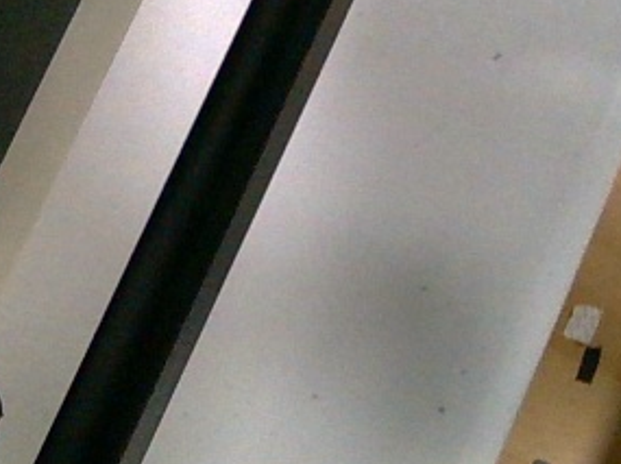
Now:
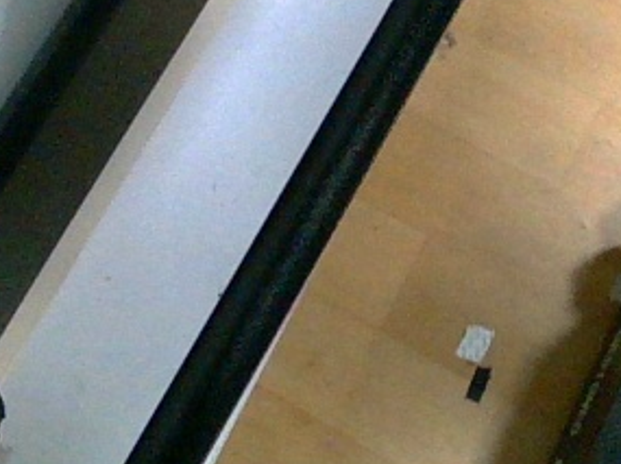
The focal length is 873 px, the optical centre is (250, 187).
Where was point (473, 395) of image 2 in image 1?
[584, 376]
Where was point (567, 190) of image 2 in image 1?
out of view
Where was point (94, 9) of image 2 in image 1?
moved
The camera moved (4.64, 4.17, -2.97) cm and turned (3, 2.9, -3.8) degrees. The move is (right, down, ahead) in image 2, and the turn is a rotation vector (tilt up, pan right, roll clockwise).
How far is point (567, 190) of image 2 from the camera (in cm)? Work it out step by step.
Match in image 1: out of view, so can't triangulate
Estimated depth ~ 94.8 cm
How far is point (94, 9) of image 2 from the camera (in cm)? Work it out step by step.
Match in image 1: it moved, so can't triangulate
Estimated depth ~ 7.9 cm
